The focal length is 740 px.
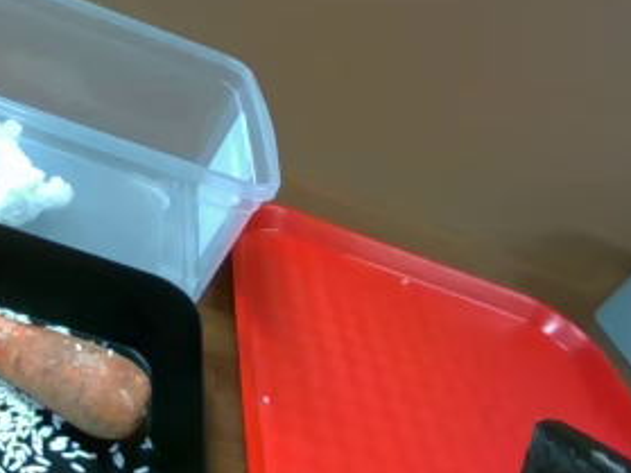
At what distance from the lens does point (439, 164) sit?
26.64 inches

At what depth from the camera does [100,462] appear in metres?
0.30

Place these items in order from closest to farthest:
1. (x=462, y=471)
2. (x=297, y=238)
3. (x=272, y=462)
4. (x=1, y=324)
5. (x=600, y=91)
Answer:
(x=1, y=324), (x=272, y=462), (x=462, y=471), (x=297, y=238), (x=600, y=91)

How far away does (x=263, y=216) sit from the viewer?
0.54m

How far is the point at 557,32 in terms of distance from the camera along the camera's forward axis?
0.63 metres

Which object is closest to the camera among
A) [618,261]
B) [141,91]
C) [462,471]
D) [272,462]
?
[272,462]

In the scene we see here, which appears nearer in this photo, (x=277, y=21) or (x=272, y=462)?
(x=272, y=462)

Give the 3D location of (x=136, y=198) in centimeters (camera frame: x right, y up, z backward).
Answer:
(-8.3, 1.8, -33.0)

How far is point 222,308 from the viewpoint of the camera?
0.44 metres

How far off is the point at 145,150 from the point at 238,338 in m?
0.14

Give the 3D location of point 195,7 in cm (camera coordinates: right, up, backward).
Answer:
(-9.5, 18.1, -56.7)

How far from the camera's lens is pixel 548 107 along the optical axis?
0.66m

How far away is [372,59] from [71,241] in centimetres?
35.1

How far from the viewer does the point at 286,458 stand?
1.182 ft

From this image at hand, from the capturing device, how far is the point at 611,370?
0.58 m

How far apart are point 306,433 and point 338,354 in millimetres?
81

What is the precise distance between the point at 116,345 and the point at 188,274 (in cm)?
5.1

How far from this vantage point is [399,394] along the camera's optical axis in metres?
0.45

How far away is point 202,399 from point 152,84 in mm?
246

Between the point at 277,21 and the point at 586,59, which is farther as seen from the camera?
the point at 586,59

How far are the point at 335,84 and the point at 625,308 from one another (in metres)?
0.31

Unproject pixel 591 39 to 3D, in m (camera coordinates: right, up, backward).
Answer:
(0.217, 0.160, -0.635)

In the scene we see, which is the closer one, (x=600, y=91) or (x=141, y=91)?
(x=141, y=91)
